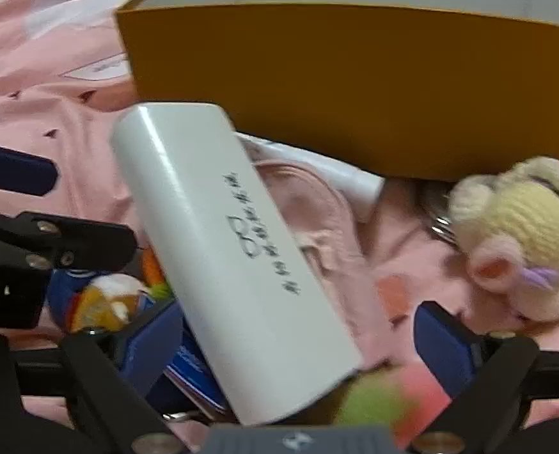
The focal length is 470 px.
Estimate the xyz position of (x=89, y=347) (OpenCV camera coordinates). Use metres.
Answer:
(-0.037, 0.024, 0.086)

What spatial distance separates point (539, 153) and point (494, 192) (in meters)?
0.05

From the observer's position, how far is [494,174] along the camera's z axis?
0.935 ft

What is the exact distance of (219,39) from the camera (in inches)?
10.42

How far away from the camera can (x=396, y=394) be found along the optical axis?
19.2cm

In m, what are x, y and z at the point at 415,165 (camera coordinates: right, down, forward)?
(0.087, -0.039, 0.297)

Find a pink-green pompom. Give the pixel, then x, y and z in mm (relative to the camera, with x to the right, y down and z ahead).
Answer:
(403, 404), at (51, 75, 186)

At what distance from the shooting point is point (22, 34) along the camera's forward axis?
1.366ft

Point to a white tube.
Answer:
(333, 174)

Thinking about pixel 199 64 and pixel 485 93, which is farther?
pixel 199 64

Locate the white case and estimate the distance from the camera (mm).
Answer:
[237,250], 209 mm

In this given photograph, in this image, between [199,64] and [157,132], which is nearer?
[157,132]

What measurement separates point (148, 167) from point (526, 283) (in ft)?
0.60

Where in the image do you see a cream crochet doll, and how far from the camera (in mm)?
(525, 238), 203 mm

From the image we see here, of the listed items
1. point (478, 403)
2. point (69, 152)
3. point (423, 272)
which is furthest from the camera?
point (69, 152)

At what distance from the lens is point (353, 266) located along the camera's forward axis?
23.8 centimetres

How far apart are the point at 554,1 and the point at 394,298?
0.25 meters

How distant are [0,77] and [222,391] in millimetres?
356

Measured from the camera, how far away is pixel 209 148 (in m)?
0.23

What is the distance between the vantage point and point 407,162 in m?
0.30

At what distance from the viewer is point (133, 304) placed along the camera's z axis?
0.22 m
